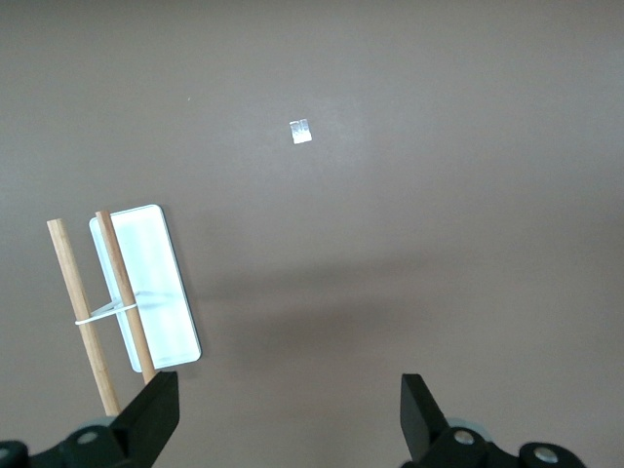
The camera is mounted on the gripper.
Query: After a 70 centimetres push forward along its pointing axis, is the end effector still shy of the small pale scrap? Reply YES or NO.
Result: NO.
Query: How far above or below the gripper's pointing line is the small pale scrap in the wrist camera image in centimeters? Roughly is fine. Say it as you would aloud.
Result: Seventeen centimetres up.
